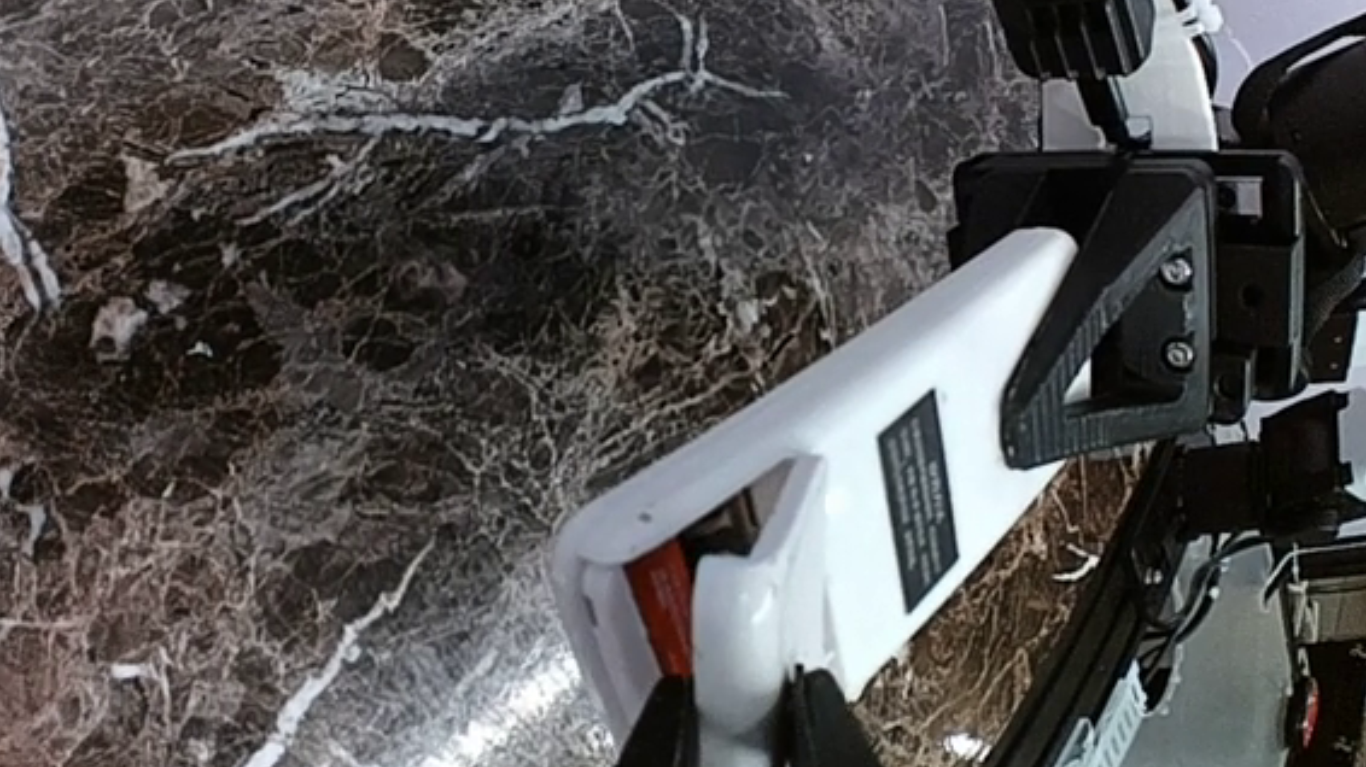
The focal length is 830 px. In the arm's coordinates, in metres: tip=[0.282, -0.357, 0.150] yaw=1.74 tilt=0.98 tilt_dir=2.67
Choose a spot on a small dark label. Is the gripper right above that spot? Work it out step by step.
Small dark label: at (911, 449)
Where the gripper would land: (393, 603)
Error right in the image ≈ 0.036 m
Error up in the image ≈ 0.033 m
Image right, in the arm's axes = (cos(yaw), sin(yaw)) = (cos(1.74), sin(1.74)) = (-0.168, 0.986)
Image up, in the arm's axes = (-sin(yaw), cos(yaw)) = (-0.986, -0.168)
Move = error right × image right + error up × image up = 0.036 × (-0.168, 0.986) + 0.033 × (-0.986, -0.168) = (-0.039, 0.030) m
New position = tip + move = (0.282, -0.357) + (-0.039, 0.030) = (0.243, -0.327) m
Distance to move = √((-0.039)² + 0.030²) = 0.049 m
Lined up (within 0.02 m)? 0.049 ≥ 0.02, so no
